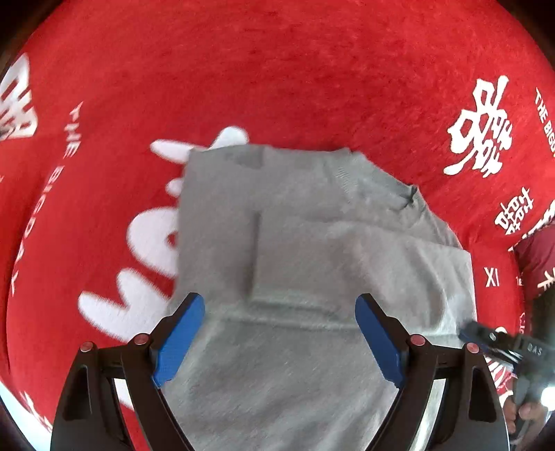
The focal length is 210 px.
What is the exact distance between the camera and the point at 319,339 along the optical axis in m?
0.174

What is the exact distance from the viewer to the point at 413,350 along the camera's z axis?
0.212 ft

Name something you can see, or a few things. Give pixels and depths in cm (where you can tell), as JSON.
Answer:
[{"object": "red cloth", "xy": [278, 76], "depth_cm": 16.5}, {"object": "small grey knit sweater", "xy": [312, 250], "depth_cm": 19.9}, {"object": "dark red garment", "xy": [539, 264]}]

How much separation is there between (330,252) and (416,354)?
14.4cm

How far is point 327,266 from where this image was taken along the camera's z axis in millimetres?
195

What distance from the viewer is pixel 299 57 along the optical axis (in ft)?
0.485

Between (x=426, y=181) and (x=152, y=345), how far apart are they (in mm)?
352

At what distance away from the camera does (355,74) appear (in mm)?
158

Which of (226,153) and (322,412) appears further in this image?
(226,153)

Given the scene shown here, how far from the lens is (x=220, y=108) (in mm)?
191

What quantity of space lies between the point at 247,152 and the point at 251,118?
0.133 feet

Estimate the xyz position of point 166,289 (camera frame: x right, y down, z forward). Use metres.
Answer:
(-0.102, 0.049, 0.171)

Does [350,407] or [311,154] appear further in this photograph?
[311,154]

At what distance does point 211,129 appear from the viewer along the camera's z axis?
8.31 inches

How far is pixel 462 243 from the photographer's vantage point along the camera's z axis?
1.136 ft

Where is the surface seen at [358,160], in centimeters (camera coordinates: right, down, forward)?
(9.9, -9.4, 24.2)

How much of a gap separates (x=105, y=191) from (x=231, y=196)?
16.6cm

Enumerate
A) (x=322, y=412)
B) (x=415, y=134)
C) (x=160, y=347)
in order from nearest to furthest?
(x=160, y=347), (x=322, y=412), (x=415, y=134)
